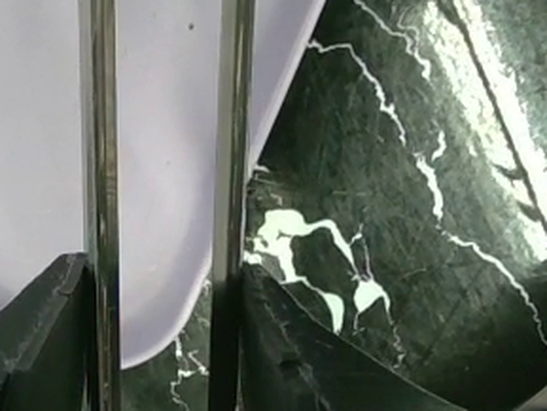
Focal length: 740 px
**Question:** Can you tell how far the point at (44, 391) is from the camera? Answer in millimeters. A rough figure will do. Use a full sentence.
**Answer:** Looking through the camera, the point at (44, 391) is about 93 millimeters away.

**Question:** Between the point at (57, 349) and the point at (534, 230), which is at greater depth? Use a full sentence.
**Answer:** From the camera's viewpoint, the farther of the point at (57, 349) and the point at (534, 230) is the point at (534, 230).

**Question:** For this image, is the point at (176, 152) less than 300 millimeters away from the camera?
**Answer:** yes

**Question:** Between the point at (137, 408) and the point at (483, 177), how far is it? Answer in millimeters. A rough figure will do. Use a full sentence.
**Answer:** Measured in 3D, the distance from the point at (483, 177) to the point at (137, 408) is 125 millimeters.

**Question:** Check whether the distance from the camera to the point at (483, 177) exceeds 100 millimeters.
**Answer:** yes

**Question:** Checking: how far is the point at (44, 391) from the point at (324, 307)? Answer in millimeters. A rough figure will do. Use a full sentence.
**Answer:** A string stretched from the point at (44, 391) to the point at (324, 307) would measure 129 millimeters.

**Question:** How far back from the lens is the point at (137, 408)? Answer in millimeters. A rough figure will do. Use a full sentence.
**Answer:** By my estimate, the point at (137, 408) is 232 millimeters from the camera.

